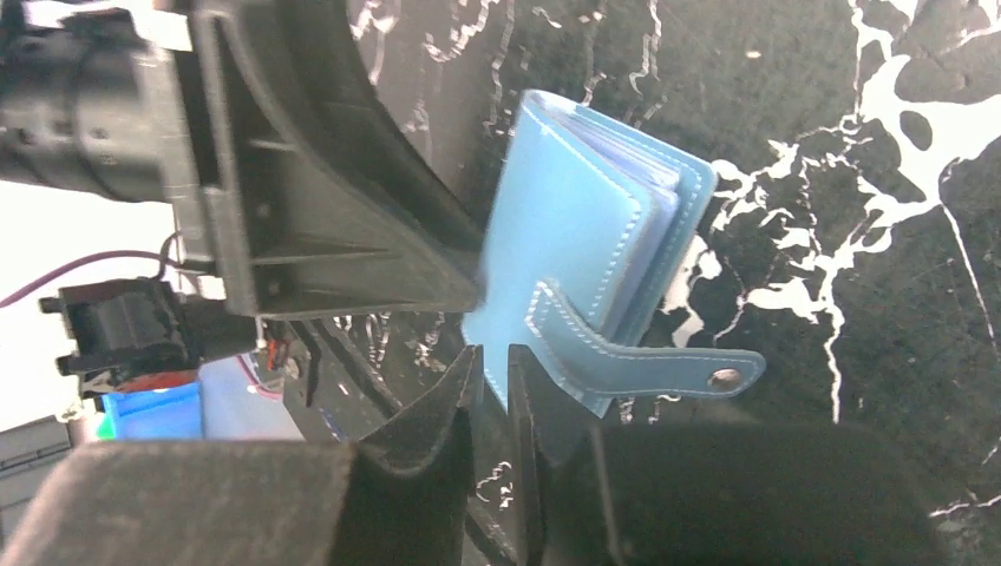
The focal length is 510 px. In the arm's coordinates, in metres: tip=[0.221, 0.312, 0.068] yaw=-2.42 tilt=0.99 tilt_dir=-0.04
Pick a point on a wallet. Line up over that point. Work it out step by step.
Wallet: at (602, 191)
Where the gripper would land: (611, 313)
Gap right in the image ≈ 0.018 m
Gap up in the image ≈ 0.047 m
Image right, in the arm's axes = (cos(yaw), sin(yaw)) = (cos(-2.42), sin(-2.42)) = (-0.751, -0.661)
Image up, in the arm's axes = (-sin(yaw), cos(yaw)) = (0.661, -0.751)
Move = gap right × image right + gap up × image up = 0.018 × (-0.751, -0.661) + 0.047 × (0.661, -0.751) = (0.018, -0.047) m
Target = tip + move = (0.221, 0.312) + (0.018, -0.047) = (0.239, 0.265) m
Length of the move = √(0.018² + (-0.047)²) = 0.050 m
Lined up before moving (within 0.02 m)? 0.050 ≥ 0.02, so no
